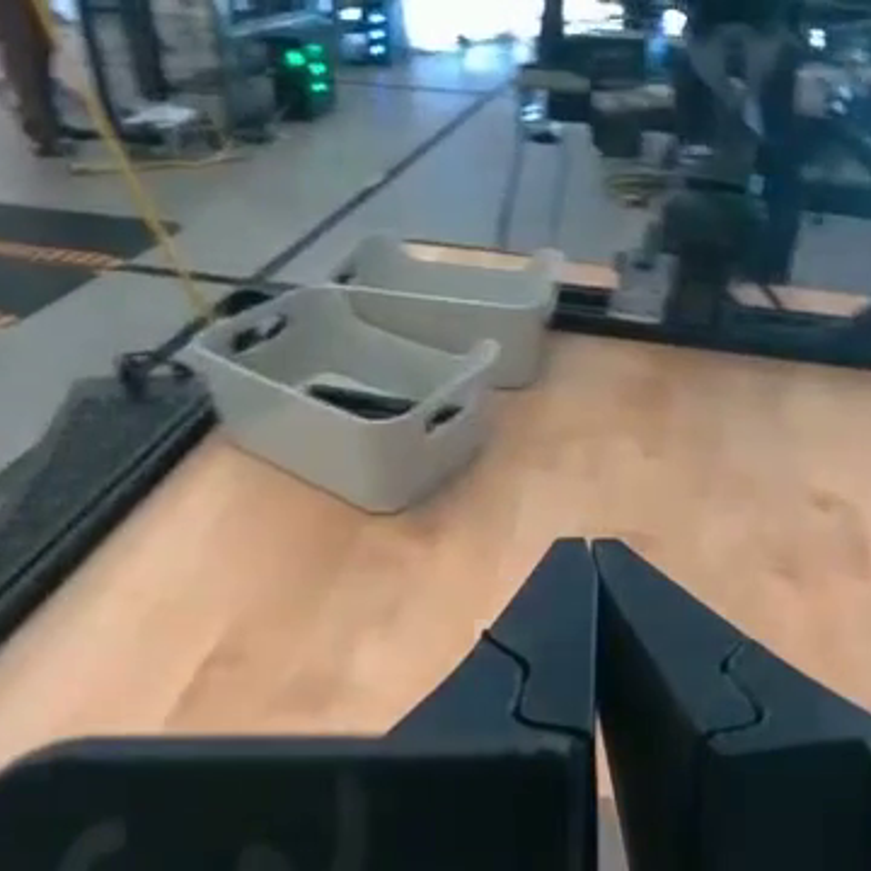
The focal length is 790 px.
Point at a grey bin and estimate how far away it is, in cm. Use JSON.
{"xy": [381, 460], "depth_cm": 50.1}
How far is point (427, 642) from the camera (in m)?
0.442
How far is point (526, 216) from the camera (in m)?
3.487
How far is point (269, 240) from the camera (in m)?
3.314
